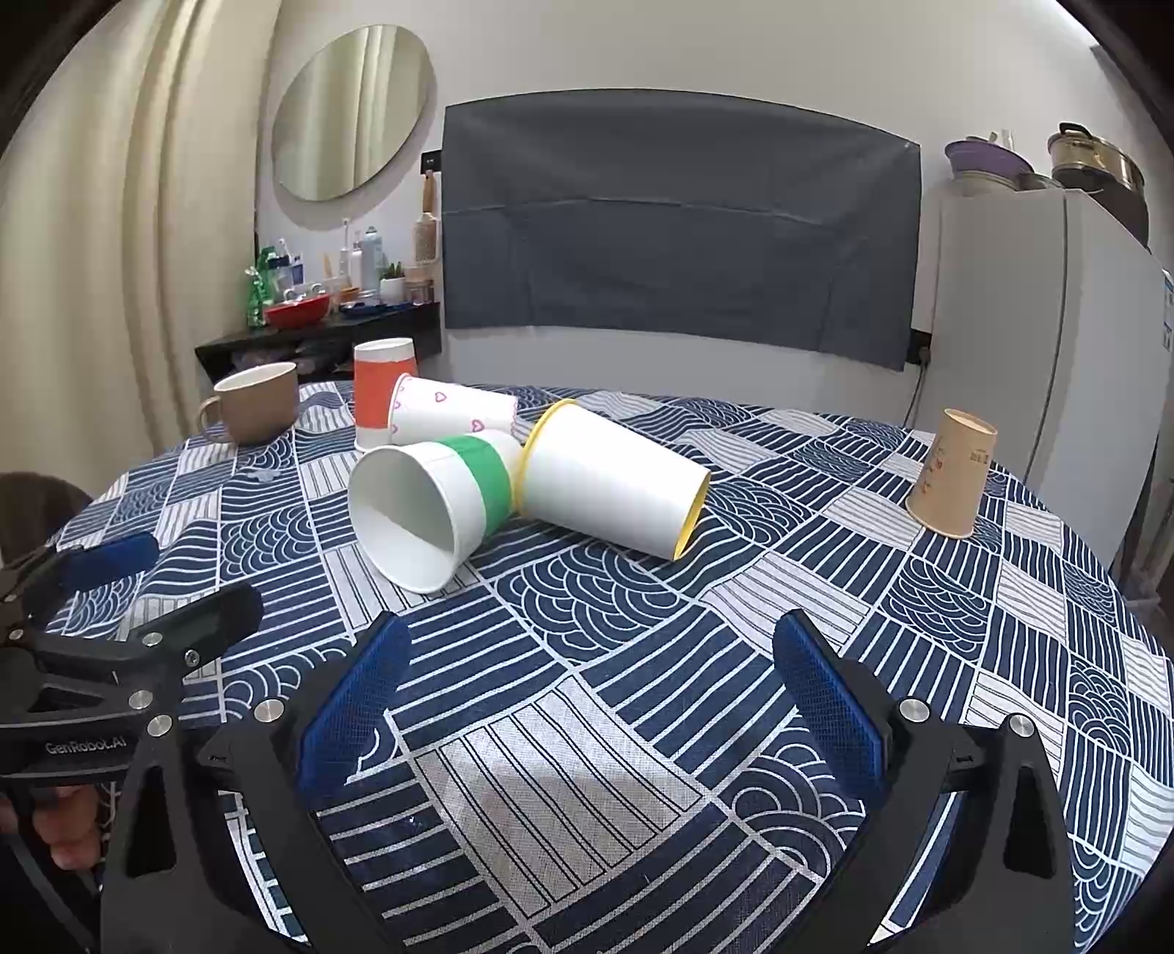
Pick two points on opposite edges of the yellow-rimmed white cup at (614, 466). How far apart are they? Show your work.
Real size ≈ 6.2 cm
Edge pixels: (593, 536), (627, 428)
Size in the image = √((627 - 593)² + (536 - 428)²) = 113 px
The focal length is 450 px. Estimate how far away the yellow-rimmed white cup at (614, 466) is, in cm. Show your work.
Depth = focal length × real size / size in the image = 450 × 6.2 / 113 = 24.7 cm
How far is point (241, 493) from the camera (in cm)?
28.6
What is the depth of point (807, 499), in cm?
31.4
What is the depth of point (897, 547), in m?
0.250
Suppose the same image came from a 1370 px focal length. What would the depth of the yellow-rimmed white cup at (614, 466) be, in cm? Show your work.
Depth = focal length × real size / size in the image = 1370 × 6.2 / 113 = 75.2 cm
